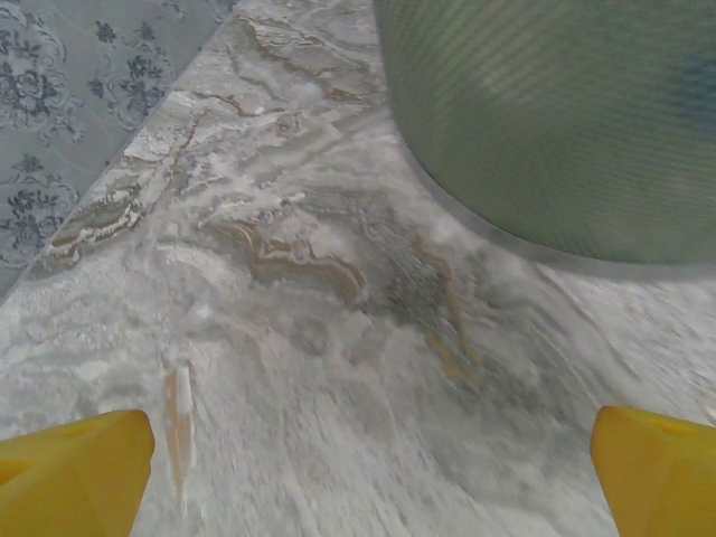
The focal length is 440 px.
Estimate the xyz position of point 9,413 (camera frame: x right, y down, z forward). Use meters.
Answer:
(-0.154, 0.063, 0.189)

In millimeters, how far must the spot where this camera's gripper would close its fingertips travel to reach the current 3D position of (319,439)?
84

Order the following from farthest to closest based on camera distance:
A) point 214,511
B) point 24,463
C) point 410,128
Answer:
point 410,128
point 214,511
point 24,463

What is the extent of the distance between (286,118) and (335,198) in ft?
0.20

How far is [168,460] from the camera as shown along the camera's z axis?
0.566 feet

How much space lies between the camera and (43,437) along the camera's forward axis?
0.252 ft

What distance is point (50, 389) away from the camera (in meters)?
0.19

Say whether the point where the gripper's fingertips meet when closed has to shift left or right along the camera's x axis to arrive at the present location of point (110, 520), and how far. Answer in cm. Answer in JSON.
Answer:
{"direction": "left", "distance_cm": 4.8}

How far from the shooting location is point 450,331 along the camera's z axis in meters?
0.18

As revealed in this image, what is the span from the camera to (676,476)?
69 millimetres

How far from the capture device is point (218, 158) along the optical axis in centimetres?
23.1

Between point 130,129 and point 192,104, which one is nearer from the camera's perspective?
point 192,104

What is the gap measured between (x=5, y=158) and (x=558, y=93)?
0.28 metres

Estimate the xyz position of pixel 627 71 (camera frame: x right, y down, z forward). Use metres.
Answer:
(0.057, -0.043, 0.093)

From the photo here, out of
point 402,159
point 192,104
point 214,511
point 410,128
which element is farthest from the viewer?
point 192,104

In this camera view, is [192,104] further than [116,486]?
Yes

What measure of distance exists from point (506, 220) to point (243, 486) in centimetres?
14.5

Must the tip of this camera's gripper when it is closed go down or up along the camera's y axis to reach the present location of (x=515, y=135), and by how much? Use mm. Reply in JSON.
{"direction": "up", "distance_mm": 76}

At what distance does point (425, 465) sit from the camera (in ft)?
0.53

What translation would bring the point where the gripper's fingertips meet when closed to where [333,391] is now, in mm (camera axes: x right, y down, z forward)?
(-13, 14, 82)

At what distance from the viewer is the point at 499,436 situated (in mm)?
161

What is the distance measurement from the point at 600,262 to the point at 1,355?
26.9 centimetres

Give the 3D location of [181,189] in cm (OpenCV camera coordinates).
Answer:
(-9.4, -4.1, 22.6)

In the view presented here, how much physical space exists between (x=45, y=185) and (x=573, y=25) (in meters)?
0.30

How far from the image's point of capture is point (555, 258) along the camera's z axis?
7.28 inches

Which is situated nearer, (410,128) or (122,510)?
(122,510)
